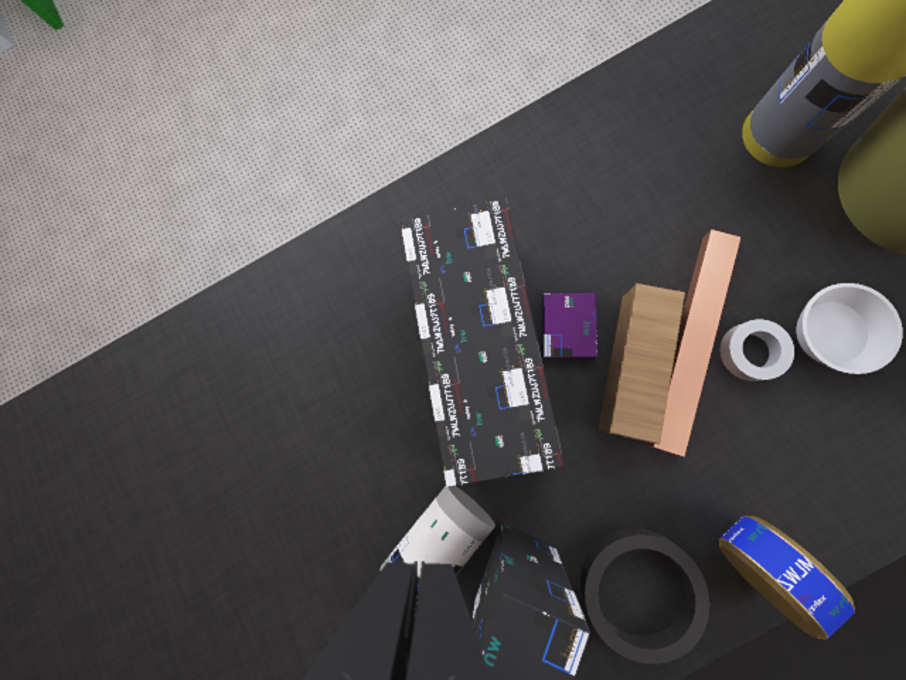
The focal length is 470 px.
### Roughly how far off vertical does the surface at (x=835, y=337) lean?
90°

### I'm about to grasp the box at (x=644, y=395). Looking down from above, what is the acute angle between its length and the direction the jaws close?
78°

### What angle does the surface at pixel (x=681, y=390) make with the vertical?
90°

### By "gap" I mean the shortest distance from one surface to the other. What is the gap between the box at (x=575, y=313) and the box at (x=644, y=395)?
0.014 m

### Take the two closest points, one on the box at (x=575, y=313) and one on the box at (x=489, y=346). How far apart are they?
0.012 m

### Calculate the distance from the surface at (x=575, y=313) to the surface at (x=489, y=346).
0.128 m

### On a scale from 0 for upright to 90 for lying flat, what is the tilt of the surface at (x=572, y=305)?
90°

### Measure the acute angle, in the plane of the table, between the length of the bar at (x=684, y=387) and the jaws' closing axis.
73°

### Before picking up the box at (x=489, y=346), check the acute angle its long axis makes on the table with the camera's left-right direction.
80°

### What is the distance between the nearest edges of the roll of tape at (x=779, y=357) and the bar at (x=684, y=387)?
0.013 m

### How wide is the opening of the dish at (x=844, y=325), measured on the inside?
0.071 m

